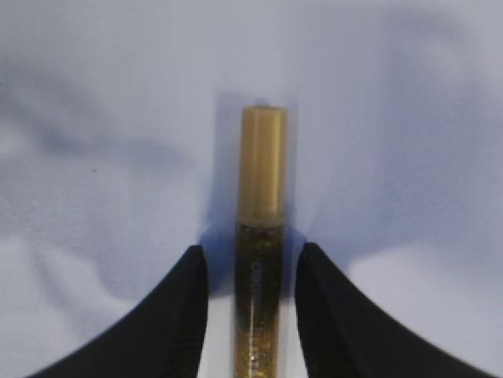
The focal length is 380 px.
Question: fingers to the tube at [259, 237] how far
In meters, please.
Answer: 0.016 meters

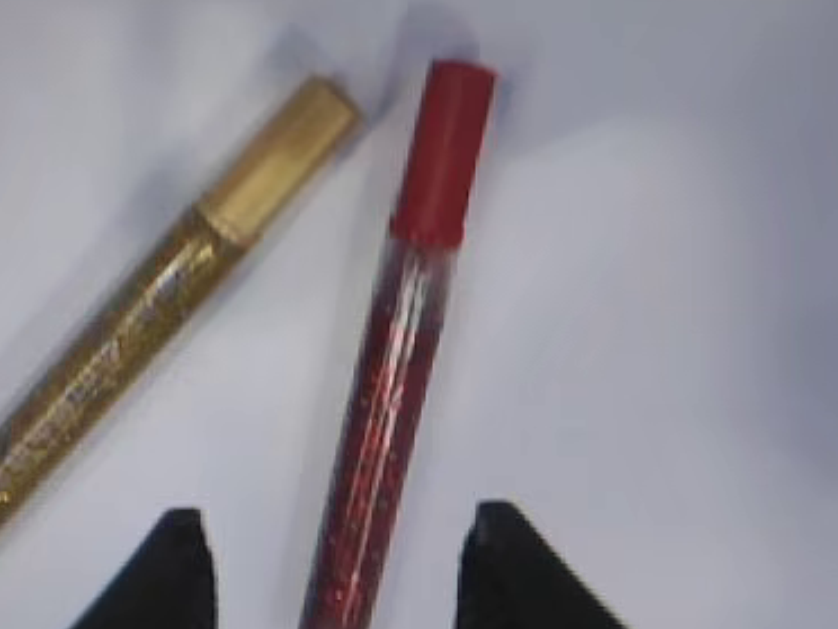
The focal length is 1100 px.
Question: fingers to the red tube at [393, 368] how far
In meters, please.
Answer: 0.083 meters

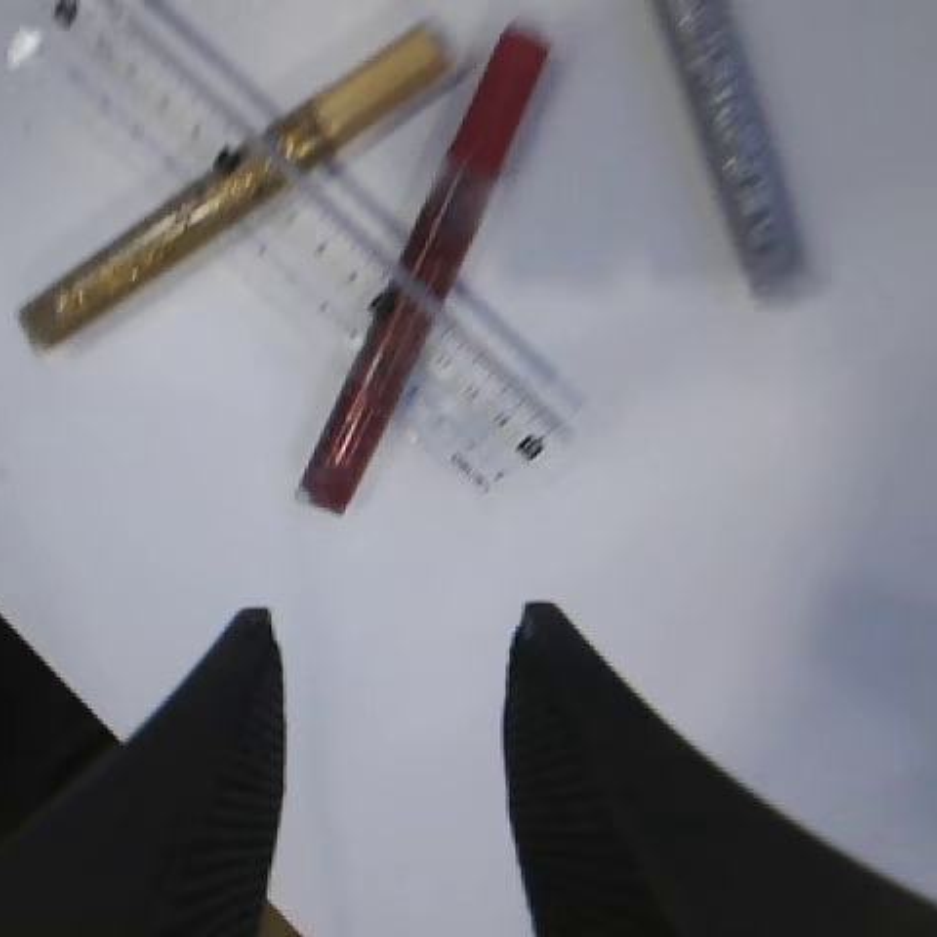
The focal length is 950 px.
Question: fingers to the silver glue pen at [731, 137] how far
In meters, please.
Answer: 0.151 meters

